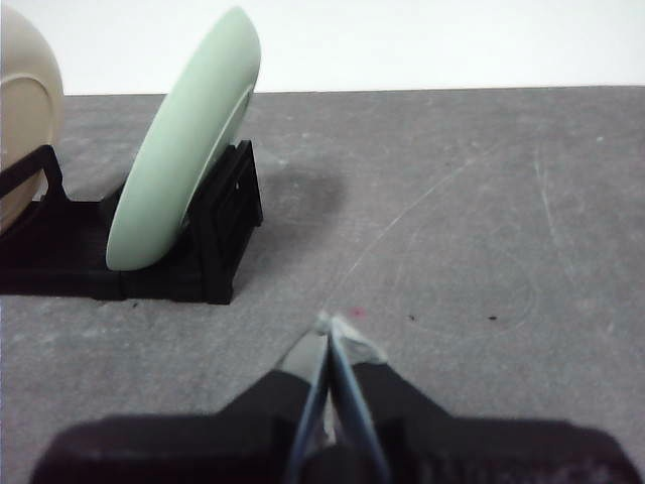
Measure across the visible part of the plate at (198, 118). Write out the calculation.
Real span ≈ 17.3 cm
Opposite edges: (113, 269), (251, 24)
Apparent span = √((251 - 113)² + (269 - 24)²) = 281 px
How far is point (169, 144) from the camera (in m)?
0.231
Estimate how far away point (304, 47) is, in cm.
69.9
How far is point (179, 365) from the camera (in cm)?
27.7
